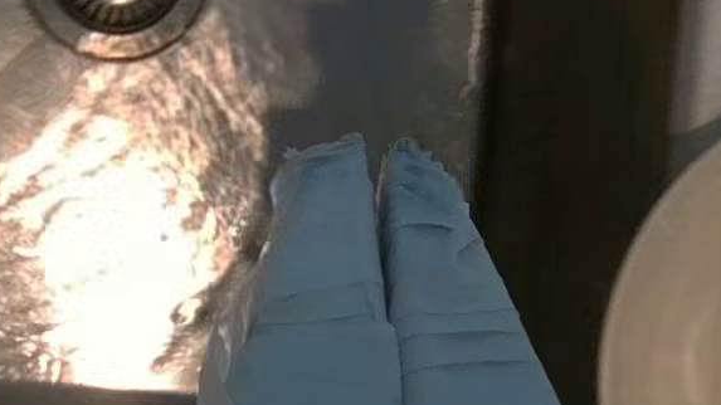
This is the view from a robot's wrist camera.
- What depth does the camera see point x=132, y=170 at? Reply in plain English.
- Roughly 50 cm.
- What's the extra depth of point x=1, y=311 beyond point x=559, y=238? Reply in plain English.
- Around 7 cm, I think.
- Any idea how far point x=1, y=311 is from point x=132, y=170? Reply in plain English.
- Close to 12 cm.
- Which has the lower depth value, point x=107, y=401 or point x=644, y=365? Reply in plain English.
- Point x=644, y=365 is closest.
- Which is farther from the spot the photo was taken from, point x=491, y=133 or point x=615, y=230? Reply in plain English.
- Point x=491, y=133.
- What is the Euclidean distance between point x=615, y=230 and point x=644, y=365? Reply in plain English.
- Just about 7 cm.
